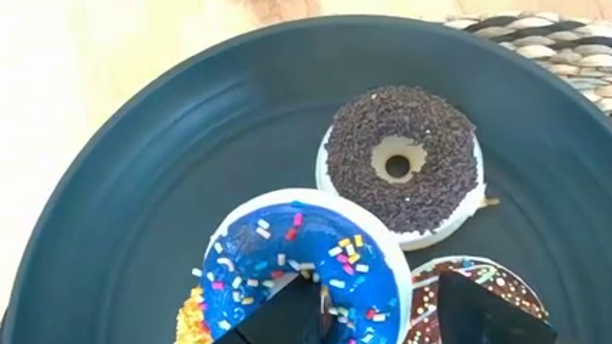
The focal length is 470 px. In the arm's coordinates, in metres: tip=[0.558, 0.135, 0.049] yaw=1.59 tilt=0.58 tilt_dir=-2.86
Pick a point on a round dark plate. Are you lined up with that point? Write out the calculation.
Round dark plate: pixel (208, 142)
Going straight down, the gripper lands at: (385, 298)
Offset right in the image ≈ -0.058 m
Offset up in the image ≈ 0.052 m
Image right, in the arm's axes = (cos(yaw), sin(yaw)) = (cos(1.59), sin(1.59)) = (-0.019, 1.000)
Image up, in the arm's axes = (-sin(yaw), cos(yaw)) = (-1.000, -0.019)
Move = offset right × image right + offset up × image up = -0.058 × (-0.019, 1.000) + 0.052 × (-1.000, -0.019) = (-0.051, -0.059) m
Goal = tip + move = (0.558, 0.135) + (-0.051, -0.059) = (0.507, 0.076) m
Length of the move = √((-0.051)² + (-0.059)²) = 0.078 m
Lined up (within 0.02 m)? 0.078 ≥ 0.02, so no
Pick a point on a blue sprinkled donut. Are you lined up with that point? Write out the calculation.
Blue sprinkled donut: pixel (298, 231)
Going straight down, the gripper lands at: (385, 298)
Offset right in the image ≈ -0.015 m
Offset up in the image ≈ 0.013 m
Image right, in the arm's axes = (cos(yaw), sin(yaw)) = (cos(1.59), sin(1.59)) = (-0.019, 1.000)
Image up, in the arm's axes = (-sin(yaw), cos(yaw)) = (-1.000, -0.019)
Move = offset right × image right + offset up × image up = -0.015 × (-0.019, 1.000) + 0.013 × (-1.000, -0.019) = (-0.013, -0.015) m
Goal = tip + move = (0.558, 0.135) + (-0.013, -0.015) = (0.545, 0.120) m
Length of the move = √((-0.013)² + (-0.015)²) = 0.01985 m
Lined up (within 0.02 m)? 0.01985 < 0.02, so yes
